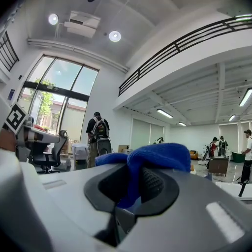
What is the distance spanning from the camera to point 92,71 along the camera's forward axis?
324.1 centimetres

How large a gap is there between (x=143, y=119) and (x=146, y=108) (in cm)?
112.1

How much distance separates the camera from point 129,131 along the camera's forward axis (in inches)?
154.60

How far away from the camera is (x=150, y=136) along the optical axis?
485.5 cm

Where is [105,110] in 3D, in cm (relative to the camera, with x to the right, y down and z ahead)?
(-95.4, -69.7, 330.4)

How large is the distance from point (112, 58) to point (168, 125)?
6.13 m

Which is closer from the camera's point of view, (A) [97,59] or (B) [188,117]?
(A) [97,59]

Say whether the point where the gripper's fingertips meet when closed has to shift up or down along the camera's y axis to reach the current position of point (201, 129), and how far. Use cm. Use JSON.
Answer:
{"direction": "down", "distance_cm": 21.9}

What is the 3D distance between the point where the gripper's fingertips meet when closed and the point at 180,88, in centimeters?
239.2

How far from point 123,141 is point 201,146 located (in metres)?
4.82

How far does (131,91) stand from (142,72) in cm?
78.8

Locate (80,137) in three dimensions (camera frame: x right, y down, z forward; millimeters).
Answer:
(-1988, 498, 2980)

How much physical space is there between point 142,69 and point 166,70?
134.3 centimetres

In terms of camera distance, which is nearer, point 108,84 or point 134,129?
point 108,84

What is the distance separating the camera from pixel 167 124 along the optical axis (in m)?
5.60

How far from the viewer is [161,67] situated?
1.24 meters

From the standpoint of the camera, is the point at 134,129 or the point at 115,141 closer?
the point at 115,141

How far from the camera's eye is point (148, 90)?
1.71 metres

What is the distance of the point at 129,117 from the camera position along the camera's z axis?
3976 millimetres

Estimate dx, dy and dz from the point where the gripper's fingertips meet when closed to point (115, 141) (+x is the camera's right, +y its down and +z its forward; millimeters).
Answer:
(-509, 678, 3366)

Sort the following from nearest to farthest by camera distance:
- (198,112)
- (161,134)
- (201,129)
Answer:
(198,112) → (201,129) → (161,134)

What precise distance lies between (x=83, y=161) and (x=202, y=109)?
17.079 ft

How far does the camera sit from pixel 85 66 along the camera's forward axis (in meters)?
3.03

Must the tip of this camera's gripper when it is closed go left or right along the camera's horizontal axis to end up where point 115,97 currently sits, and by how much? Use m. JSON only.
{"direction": "left", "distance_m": 0.549}

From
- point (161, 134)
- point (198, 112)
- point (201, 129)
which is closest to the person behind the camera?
point (198, 112)

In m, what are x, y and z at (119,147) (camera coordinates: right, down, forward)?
(-0.306, 1.033, 3.533)

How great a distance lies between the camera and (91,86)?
323.3cm
